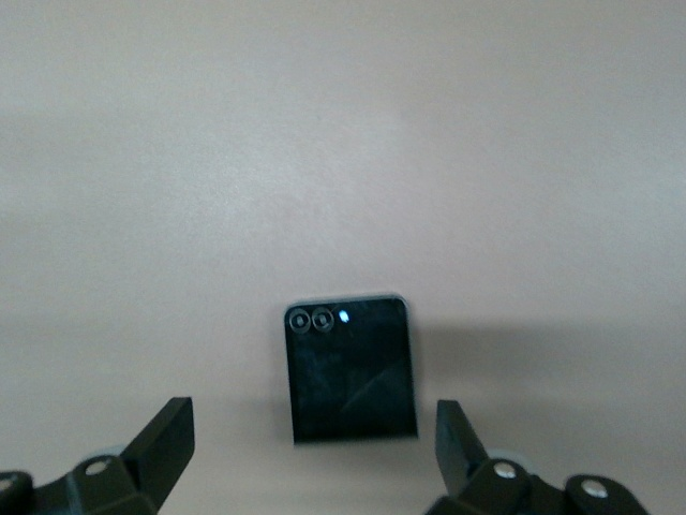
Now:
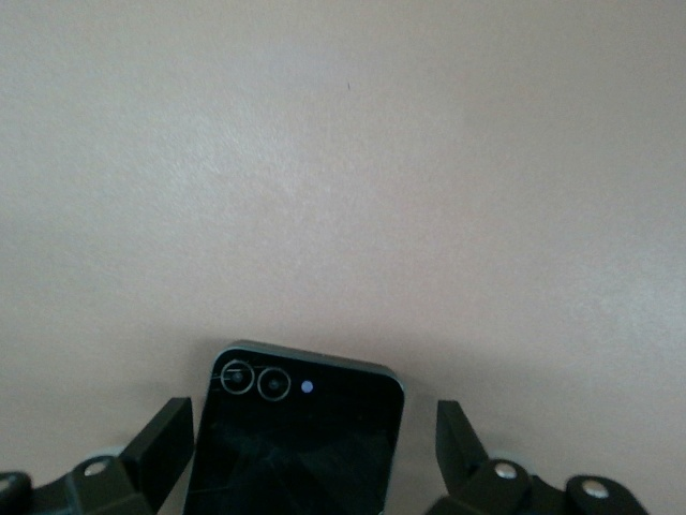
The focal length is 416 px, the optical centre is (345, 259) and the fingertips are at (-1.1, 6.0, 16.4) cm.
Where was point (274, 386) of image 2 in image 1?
[324, 321]
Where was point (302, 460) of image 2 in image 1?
[351, 381]
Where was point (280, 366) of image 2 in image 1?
[324, 307]
